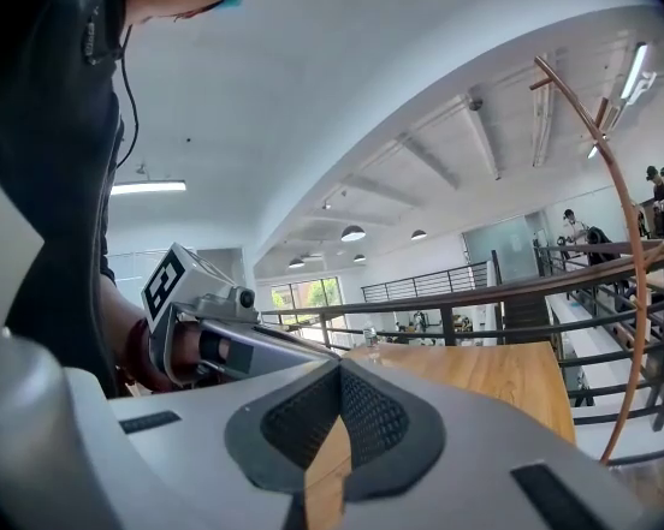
The distance from the camera to the surface at [351, 262] is 7.15 metres.
The z-distance from the camera to the surface at [496, 176] is 3.59 metres.
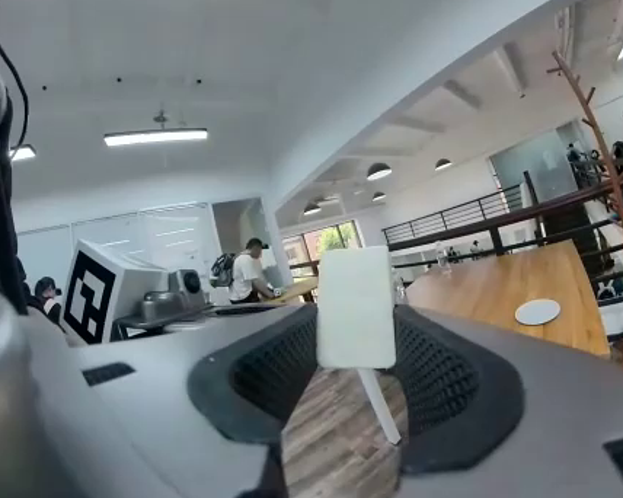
The distance from the camera to the surface at [548, 182] is 3.42 metres.
The z-distance from the camera to the surface at [205, 80] is 2.41 metres.
